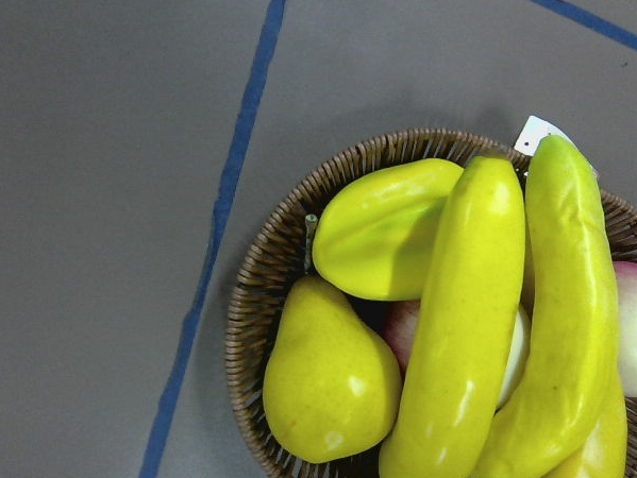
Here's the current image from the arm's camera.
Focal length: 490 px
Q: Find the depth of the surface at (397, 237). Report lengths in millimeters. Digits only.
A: 239
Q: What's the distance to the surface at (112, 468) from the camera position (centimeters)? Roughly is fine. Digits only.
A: 28
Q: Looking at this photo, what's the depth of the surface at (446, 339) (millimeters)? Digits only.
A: 209
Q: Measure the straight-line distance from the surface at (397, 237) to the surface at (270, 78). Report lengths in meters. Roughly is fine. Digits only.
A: 0.12
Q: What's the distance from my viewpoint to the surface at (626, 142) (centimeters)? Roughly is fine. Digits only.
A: 35
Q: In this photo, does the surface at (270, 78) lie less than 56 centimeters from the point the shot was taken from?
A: yes
